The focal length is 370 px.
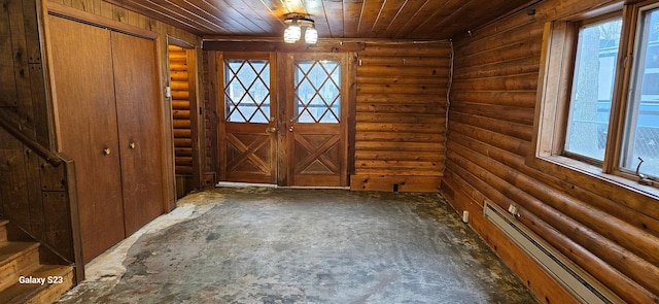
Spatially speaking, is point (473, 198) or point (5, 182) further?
point (473, 198)

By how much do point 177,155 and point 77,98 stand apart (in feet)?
9.26

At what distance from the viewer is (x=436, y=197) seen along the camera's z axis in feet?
16.4

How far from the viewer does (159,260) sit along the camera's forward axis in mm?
3039

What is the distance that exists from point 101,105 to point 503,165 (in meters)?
3.46

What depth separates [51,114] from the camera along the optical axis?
8.21 feet

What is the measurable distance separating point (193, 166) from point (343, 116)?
2227 mm

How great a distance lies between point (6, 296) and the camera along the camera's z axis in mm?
2209

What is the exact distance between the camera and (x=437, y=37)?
16.0ft

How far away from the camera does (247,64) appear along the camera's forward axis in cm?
518

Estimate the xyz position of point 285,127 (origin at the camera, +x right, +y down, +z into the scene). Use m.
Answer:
(-0.63, -0.36, 5.30)

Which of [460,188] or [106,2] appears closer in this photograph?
[106,2]

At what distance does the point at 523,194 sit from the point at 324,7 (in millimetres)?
2213

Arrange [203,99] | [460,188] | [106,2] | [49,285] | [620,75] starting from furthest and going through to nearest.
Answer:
1. [203,99]
2. [460,188]
3. [106,2]
4. [49,285]
5. [620,75]

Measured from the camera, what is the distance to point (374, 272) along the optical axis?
288 centimetres

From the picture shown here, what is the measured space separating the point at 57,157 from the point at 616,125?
3.45m

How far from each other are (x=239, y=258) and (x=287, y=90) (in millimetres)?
2742

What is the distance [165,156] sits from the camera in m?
4.05

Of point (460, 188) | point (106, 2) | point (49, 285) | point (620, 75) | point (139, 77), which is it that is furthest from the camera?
point (460, 188)

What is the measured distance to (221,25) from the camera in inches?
163

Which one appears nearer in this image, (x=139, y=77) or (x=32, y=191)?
(x=32, y=191)

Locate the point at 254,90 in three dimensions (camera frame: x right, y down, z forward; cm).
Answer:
(-106, -88, 525)

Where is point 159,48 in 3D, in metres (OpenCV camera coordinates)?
(-1.79, -1.08, 3.88)
